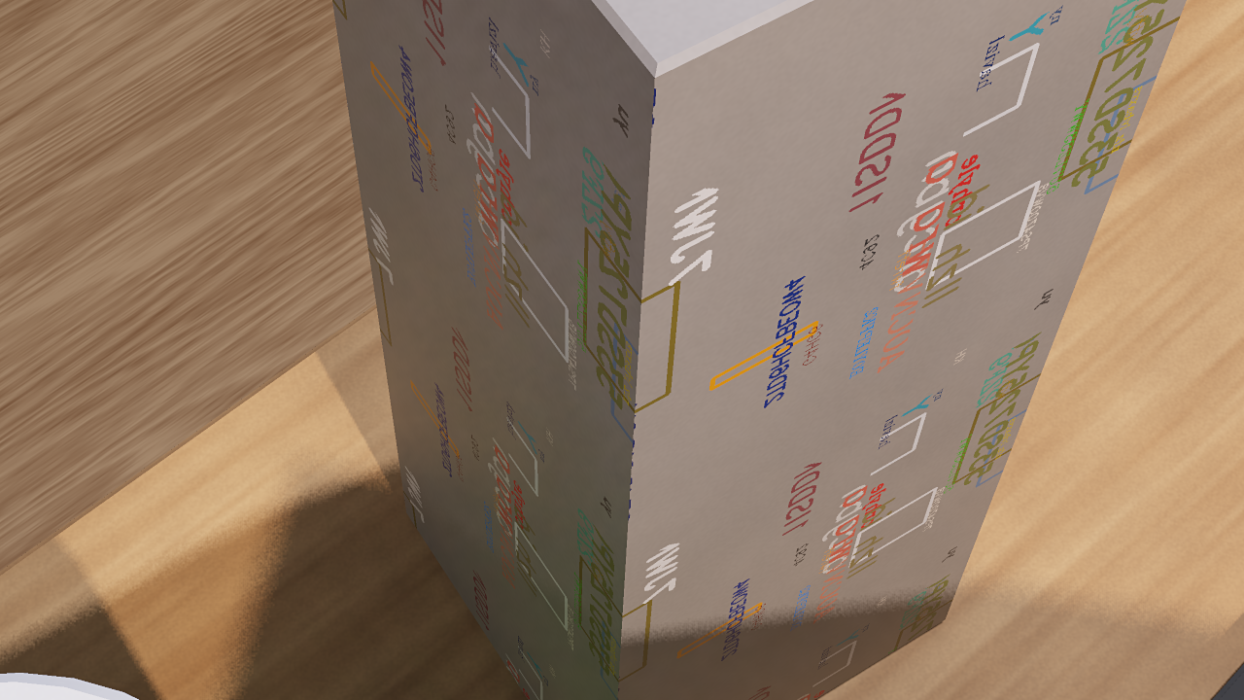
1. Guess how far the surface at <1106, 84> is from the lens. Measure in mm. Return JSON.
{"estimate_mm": 246}
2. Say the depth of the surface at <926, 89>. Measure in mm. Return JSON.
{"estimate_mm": 221}
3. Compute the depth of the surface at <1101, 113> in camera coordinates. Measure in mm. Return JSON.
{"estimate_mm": 252}
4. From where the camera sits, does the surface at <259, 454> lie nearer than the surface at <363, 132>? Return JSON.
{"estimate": false}
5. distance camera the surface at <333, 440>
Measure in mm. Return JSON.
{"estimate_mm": 411}
